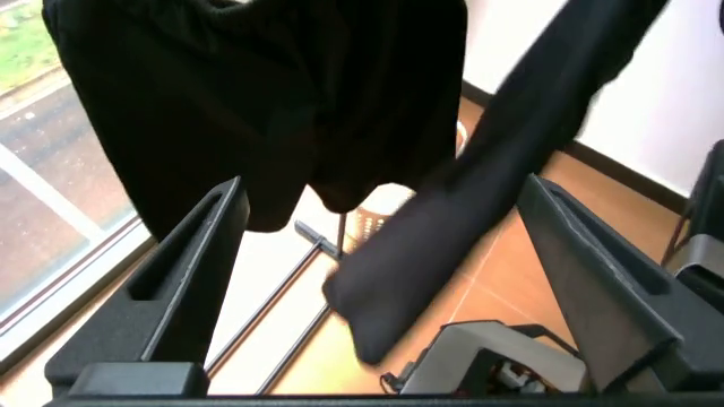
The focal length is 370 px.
Camera-to-point <34, 288> range?
=> approx. 113.9cm
Camera-to-point <480, 276> range?
=> approx. 137.5cm
Camera-to-point <609, 148> range?
=> approx. 156.9cm
Camera-to-point <54, 173> range?
=> approx. 95.3cm
Camera-to-point <664, 231> range?
=> approx. 150.7cm
Camera-to-point <187, 80> range?
=> approx. 39.0cm
